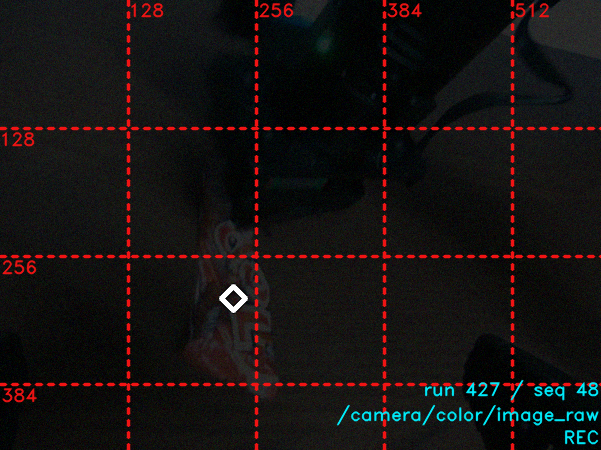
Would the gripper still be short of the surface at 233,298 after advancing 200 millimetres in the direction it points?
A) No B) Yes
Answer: A)
